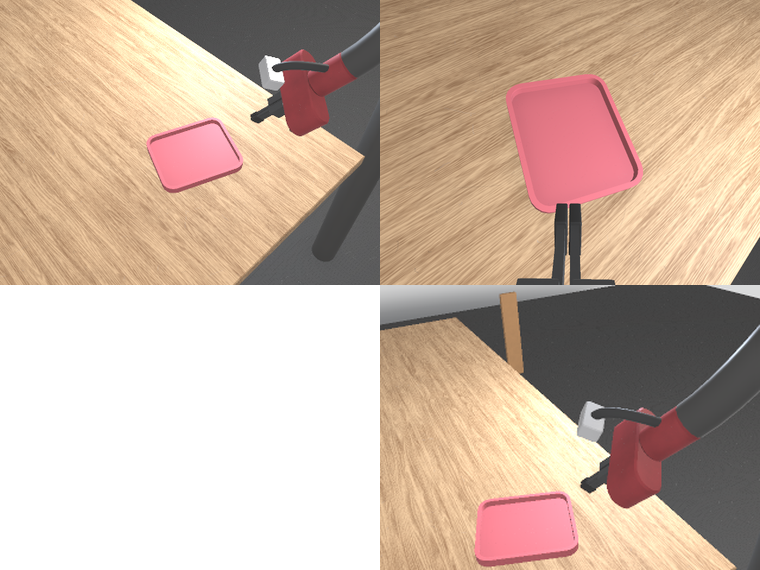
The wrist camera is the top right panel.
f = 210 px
pixel column 517, row 252 distance to camera - 22.5 cm
depth at the tray @ column 571, row 141 - 28.4 cm
pixel column 688, row 98 distance from viewpoint - 35.5 cm
pixel column 488, row 166 range from camera - 25.6 cm
depth of pixel column 615, row 225 - 25.3 cm
pixel column 669, row 22 depth - 42.9 cm
